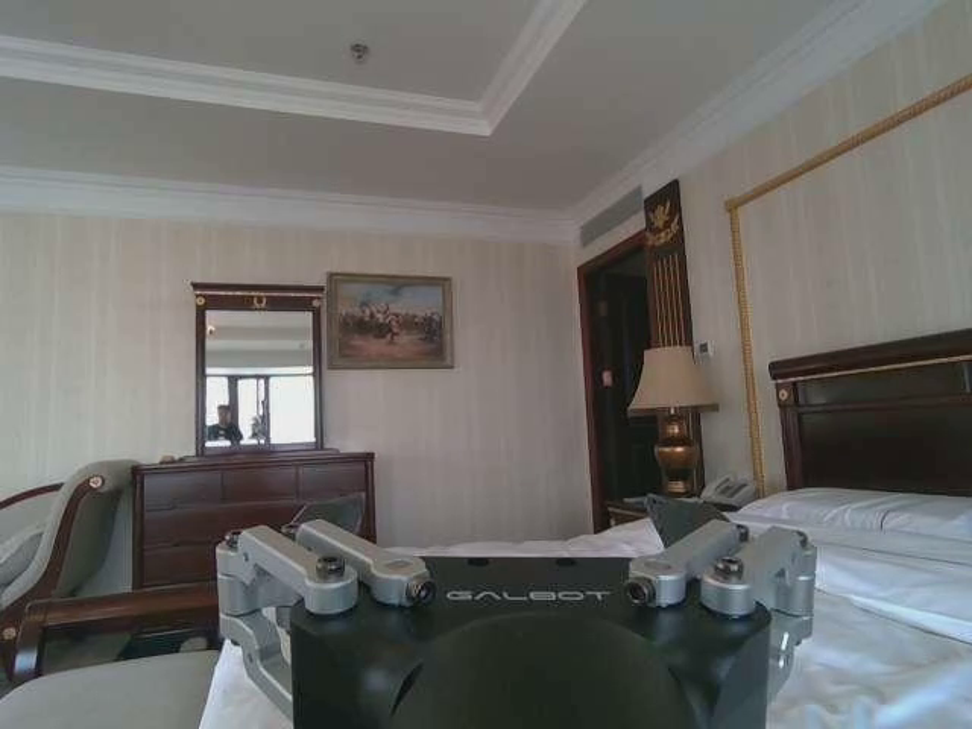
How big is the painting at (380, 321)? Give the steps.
Real span ~ 77.6 cm
Edges: (328, 321), (451, 321)
Span in pixels = 451 - 328 = 123 px
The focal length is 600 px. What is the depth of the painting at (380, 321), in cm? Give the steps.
Distance = focal length * real span / span in pixels = 600 * 77.6 / 123 = 378.5 cm
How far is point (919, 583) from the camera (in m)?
1.002
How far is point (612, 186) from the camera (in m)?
3.694
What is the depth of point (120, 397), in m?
3.182
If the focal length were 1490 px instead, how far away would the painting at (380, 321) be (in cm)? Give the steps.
Distance = focal length * real span / span in pixels = 1490 * 77.6 / 123 = 940.0 cm
